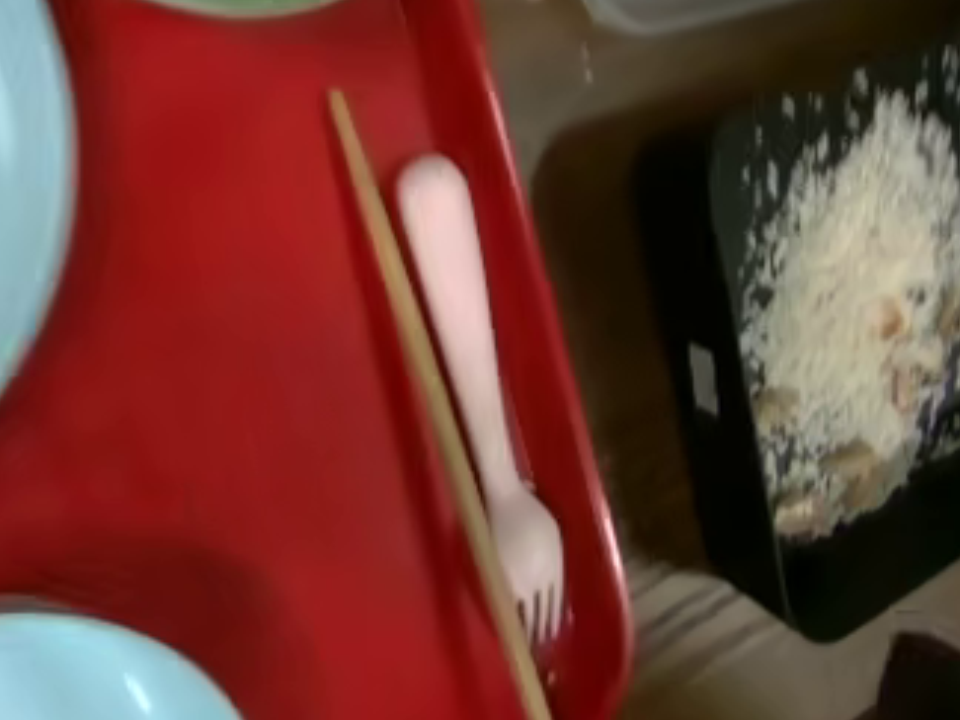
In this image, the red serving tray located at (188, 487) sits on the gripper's left.
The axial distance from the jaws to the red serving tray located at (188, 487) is 14.2 cm.
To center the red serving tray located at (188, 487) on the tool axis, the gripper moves 6.0 cm left and 7.5 cm down.
